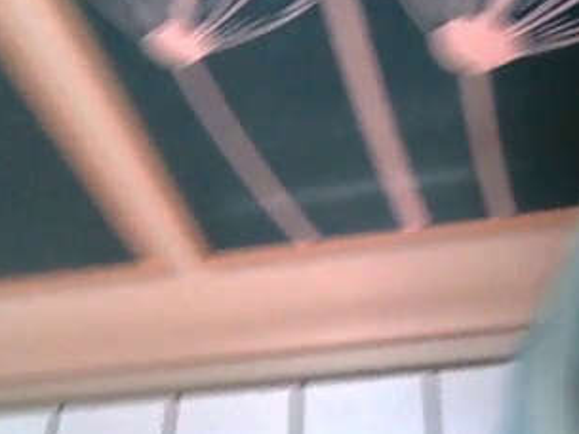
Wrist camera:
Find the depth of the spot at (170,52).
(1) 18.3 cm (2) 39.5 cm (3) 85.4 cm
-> 2
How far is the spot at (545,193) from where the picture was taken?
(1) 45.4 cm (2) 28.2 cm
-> 1
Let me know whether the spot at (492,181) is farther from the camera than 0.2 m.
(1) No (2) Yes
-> 2
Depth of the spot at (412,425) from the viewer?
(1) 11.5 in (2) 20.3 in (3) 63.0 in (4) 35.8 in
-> 2
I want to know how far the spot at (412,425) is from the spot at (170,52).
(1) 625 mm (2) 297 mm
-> 2
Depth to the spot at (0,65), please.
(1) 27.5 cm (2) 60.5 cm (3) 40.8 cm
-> 3
